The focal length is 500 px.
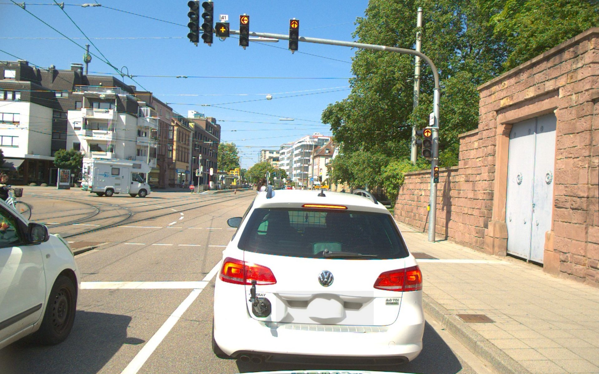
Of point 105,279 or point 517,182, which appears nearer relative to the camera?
point 105,279

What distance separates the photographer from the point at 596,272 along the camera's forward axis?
7816mm

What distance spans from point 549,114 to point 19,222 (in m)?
9.37

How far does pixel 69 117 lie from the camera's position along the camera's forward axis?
229 ft

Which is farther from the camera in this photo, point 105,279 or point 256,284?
point 105,279

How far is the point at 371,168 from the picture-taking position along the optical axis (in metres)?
38.9

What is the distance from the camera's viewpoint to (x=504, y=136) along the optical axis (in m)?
11.6

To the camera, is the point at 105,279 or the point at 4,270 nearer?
the point at 4,270

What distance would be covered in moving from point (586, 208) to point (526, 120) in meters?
3.32

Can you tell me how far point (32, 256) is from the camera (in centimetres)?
411

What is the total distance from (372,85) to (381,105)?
3.40 feet

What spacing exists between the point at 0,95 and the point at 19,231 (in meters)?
70.5

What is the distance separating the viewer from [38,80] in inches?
2741

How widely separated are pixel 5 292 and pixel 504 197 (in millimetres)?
10424

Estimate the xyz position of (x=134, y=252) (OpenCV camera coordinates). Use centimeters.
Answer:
(-361, 138, 1069)

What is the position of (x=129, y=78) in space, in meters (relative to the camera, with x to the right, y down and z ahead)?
(-6.92, -3.98, 19.85)

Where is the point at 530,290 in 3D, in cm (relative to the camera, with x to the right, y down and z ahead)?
(322, 144, 718)

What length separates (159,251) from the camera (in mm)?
10965

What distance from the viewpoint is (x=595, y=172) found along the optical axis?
312 inches

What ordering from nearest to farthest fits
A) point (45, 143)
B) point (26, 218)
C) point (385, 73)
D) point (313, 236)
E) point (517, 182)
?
point (313, 236) < point (26, 218) < point (517, 182) < point (385, 73) < point (45, 143)

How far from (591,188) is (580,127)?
1.01 m

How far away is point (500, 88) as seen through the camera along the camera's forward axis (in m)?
11.7

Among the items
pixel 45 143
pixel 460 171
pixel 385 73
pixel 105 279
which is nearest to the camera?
pixel 105 279
